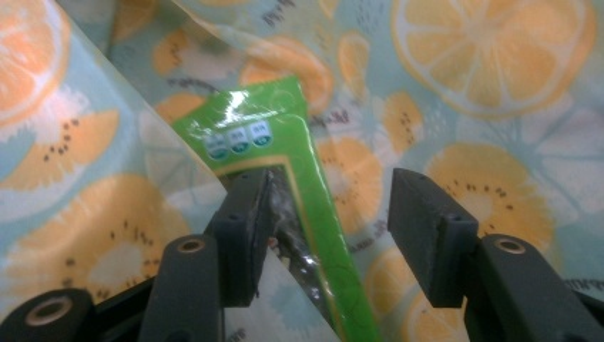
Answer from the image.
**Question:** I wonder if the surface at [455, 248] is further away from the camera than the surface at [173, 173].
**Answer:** no

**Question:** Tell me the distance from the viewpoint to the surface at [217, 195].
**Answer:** about 9.5cm

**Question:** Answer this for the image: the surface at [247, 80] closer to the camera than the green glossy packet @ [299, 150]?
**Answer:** no

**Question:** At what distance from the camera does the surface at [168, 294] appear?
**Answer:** about 5.3cm

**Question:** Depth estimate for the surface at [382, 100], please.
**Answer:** about 15.4cm

